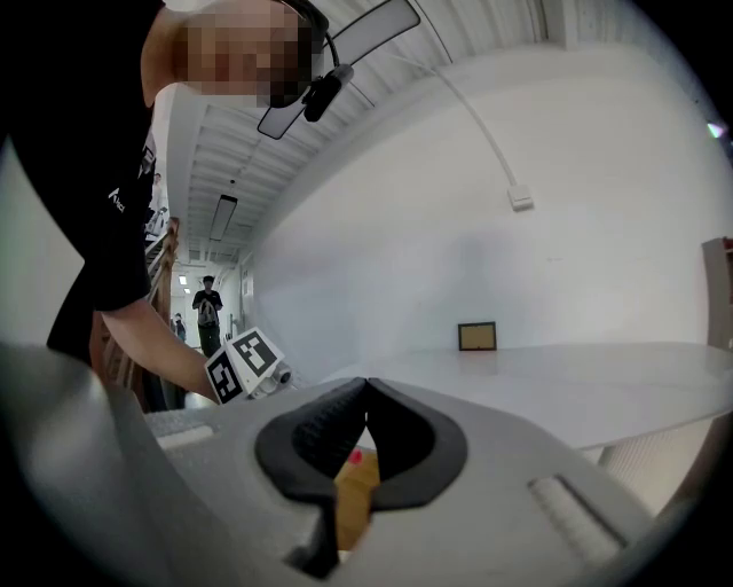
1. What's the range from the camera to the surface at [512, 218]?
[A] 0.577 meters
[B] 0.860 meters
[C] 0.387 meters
[A] 0.577 meters
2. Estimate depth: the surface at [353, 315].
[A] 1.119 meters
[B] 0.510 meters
[A] 1.119 meters
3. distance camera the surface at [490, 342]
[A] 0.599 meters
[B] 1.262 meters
[A] 0.599 meters
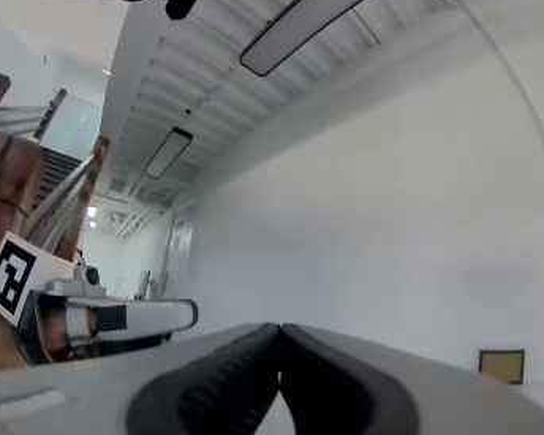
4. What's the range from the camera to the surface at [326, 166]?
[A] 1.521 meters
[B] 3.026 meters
[A] 1.521 meters
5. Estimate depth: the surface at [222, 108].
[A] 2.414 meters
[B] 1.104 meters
[A] 2.414 meters
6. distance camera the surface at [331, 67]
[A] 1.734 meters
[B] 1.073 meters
[A] 1.734 meters
